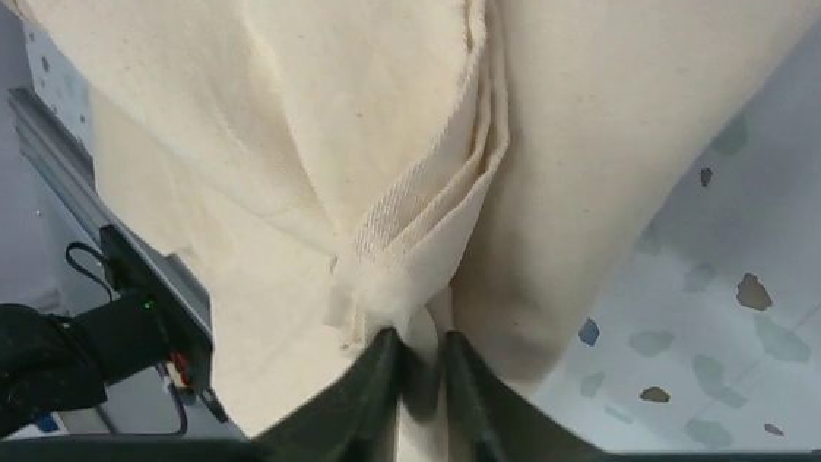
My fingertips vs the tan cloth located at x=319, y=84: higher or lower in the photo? lower
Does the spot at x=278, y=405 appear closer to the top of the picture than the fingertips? no
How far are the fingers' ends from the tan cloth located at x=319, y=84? 7.9 cm
